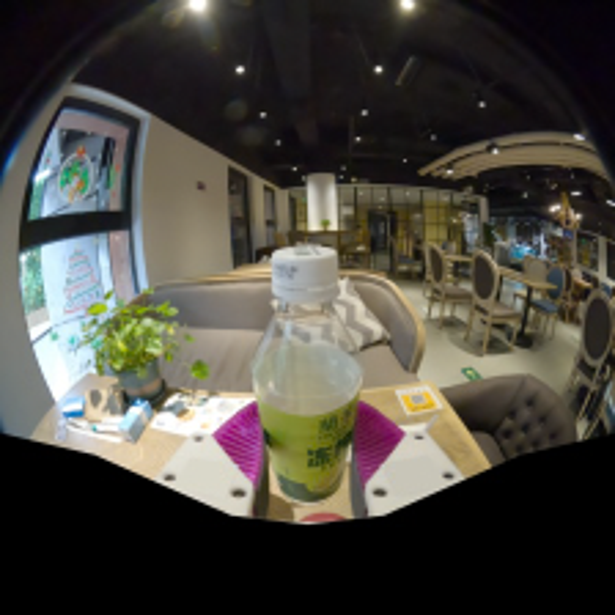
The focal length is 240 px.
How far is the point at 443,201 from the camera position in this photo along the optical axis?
5.285 meters

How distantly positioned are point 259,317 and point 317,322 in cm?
143.4

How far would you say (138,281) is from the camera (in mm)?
1638

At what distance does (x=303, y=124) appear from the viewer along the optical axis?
111.33 inches

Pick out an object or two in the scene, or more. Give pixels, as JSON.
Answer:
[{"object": "counter", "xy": [171, 448]}]

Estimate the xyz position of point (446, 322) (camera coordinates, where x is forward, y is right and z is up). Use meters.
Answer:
(2.832, 1.833, -0.220)

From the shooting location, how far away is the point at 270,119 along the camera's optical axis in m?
2.524

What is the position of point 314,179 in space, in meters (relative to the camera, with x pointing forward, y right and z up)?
(4.761, 0.117, 2.775)

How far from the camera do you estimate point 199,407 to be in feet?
1.658

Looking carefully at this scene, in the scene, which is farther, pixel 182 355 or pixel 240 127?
pixel 240 127

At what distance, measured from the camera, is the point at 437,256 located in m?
2.462

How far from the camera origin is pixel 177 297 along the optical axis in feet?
4.923

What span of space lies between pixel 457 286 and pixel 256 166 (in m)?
4.114

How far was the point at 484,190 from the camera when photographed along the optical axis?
452.6 cm

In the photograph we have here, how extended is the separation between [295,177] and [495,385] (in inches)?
244.39

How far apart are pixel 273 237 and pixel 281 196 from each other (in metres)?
1.185

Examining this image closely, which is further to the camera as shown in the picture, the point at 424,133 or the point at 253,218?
the point at 253,218

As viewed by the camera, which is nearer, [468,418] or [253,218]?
[468,418]
